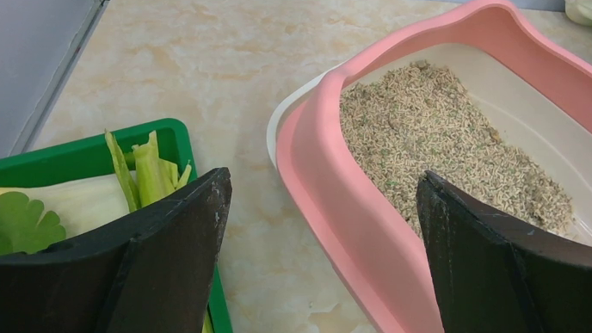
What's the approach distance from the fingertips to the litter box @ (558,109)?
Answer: 17.4 cm.
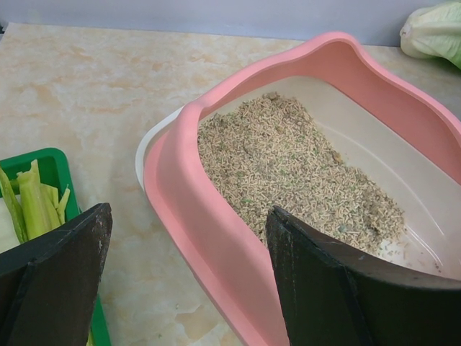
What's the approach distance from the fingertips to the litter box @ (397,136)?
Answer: 17.3 cm.
